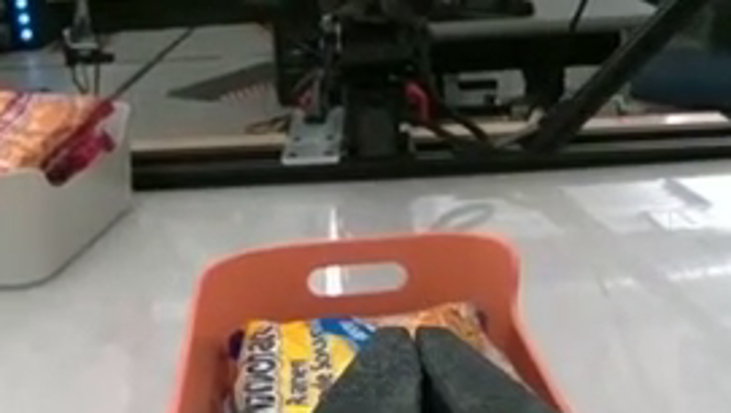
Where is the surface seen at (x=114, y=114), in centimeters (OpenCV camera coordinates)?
(-19.2, -7.0, 66.3)

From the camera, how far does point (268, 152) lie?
0.798 metres

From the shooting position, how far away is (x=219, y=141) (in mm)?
828

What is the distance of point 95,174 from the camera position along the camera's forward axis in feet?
2.093

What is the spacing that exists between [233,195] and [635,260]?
13.10 inches

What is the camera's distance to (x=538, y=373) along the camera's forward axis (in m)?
0.349

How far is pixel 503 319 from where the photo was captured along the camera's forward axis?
395 mm

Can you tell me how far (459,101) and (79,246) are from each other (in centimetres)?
55.9

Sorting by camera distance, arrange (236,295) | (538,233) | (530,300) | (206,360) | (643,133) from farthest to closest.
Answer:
(643,133) → (538,233) → (530,300) → (236,295) → (206,360)

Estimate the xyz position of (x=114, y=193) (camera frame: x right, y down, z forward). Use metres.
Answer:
(-0.196, -0.010, 0.676)

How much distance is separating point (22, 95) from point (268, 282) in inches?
13.62

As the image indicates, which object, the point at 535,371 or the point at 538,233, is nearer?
the point at 535,371

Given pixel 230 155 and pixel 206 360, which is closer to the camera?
pixel 206 360

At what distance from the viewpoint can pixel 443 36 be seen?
105.1 cm

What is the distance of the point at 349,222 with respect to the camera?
664 mm

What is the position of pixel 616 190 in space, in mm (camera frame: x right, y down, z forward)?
(197, -12, 696)

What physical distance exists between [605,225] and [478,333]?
30.9 centimetres

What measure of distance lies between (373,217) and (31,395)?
0.299m

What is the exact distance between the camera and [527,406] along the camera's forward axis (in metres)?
0.083

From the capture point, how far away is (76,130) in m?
0.608

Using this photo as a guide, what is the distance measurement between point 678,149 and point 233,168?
38.3 cm

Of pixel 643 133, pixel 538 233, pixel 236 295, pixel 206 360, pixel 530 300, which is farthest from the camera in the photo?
pixel 643 133

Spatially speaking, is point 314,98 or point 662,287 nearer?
point 662,287
